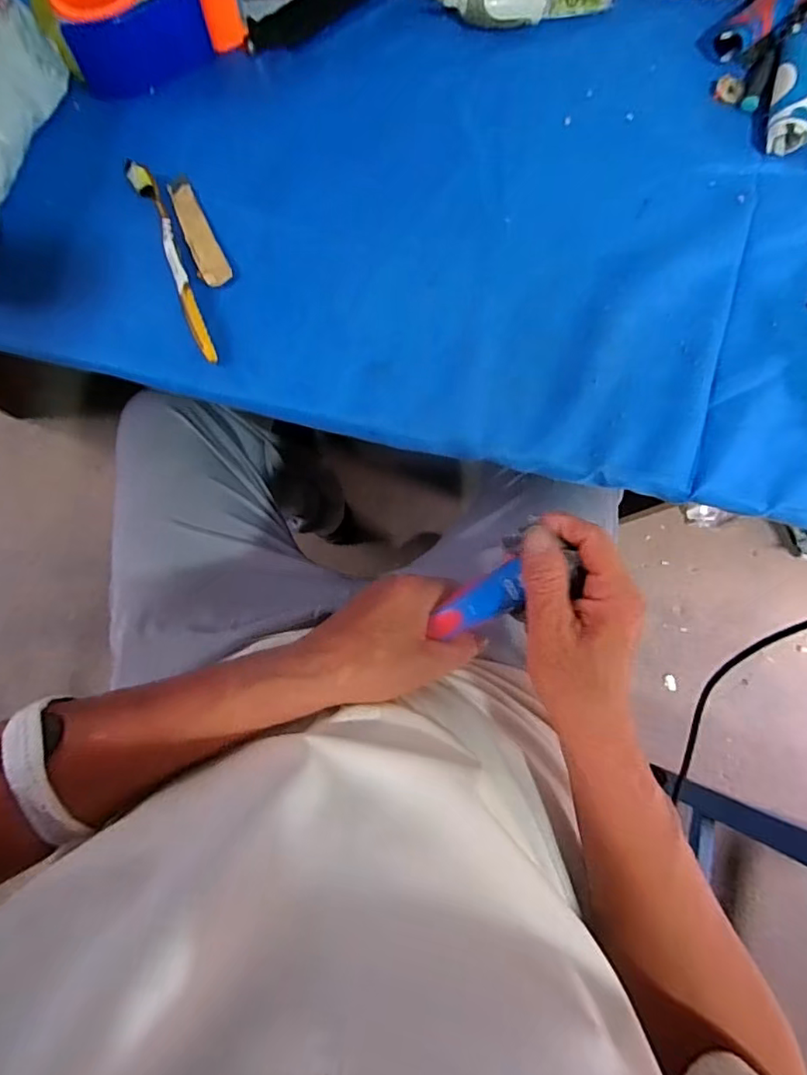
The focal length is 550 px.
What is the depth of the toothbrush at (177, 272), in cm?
43.4
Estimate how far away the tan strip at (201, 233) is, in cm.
44.9
